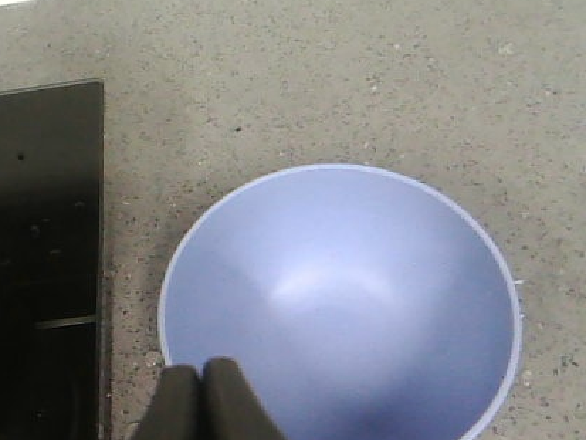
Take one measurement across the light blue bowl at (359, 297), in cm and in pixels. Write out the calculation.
Physical span ≈ 14.9 cm
Opposite edges: (212, 207), (489, 420)
Apparent span = √((489 − 212)² + (420 − 207)²) = 349 px
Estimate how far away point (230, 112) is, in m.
0.466
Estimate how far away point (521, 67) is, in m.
0.451
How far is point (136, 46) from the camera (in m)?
0.516
